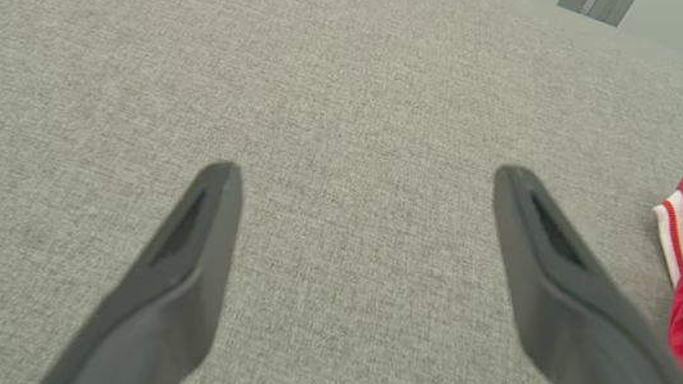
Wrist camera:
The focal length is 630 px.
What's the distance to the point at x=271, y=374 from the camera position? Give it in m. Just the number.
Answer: 0.189
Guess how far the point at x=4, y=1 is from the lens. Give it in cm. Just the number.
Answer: 27.3
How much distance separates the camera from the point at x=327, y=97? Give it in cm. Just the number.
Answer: 27.7
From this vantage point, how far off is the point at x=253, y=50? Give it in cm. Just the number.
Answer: 28.7
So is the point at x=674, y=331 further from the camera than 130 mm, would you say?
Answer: Yes
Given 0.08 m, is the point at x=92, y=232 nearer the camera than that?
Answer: No
